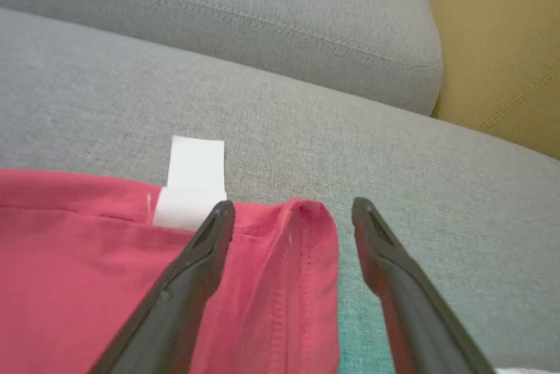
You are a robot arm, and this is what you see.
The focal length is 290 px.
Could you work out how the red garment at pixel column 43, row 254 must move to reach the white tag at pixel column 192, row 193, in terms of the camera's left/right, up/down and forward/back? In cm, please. Right: 4.8 cm, up: 2.1 cm, forward: 1.9 cm.
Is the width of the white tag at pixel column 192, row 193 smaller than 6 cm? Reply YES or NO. YES.
